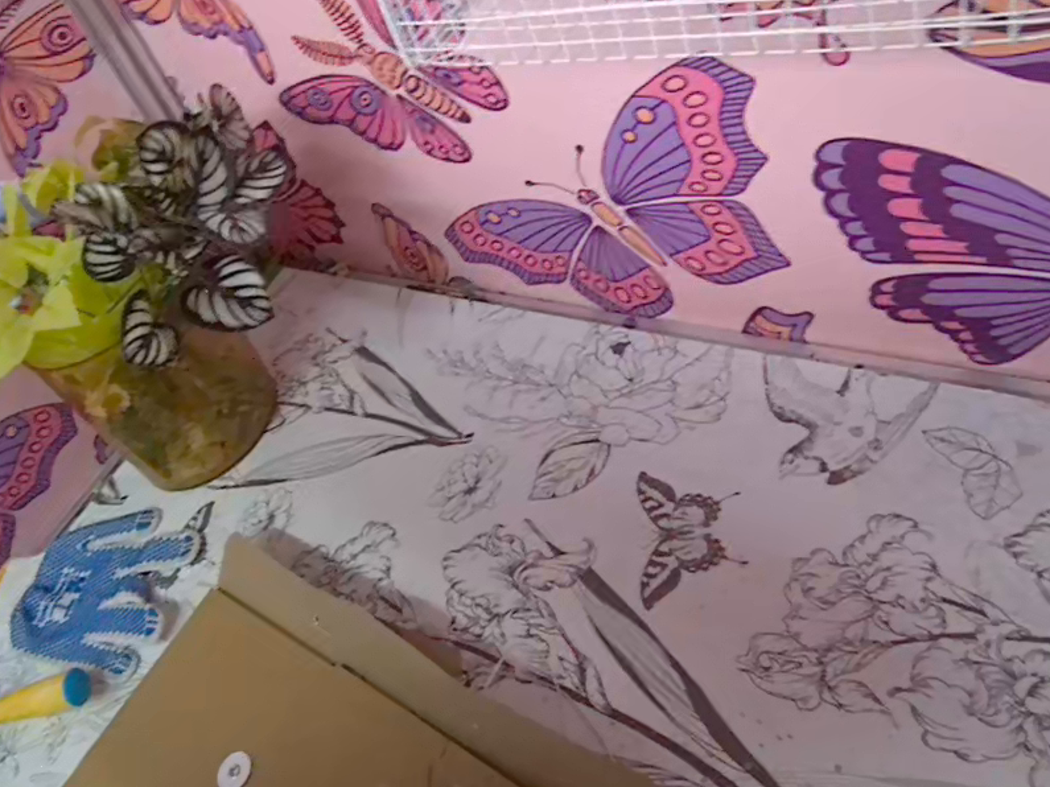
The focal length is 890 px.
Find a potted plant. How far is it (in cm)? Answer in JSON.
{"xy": [110, 281], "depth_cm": 60.8}
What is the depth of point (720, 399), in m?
0.63
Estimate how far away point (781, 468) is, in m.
0.58
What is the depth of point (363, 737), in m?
0.56
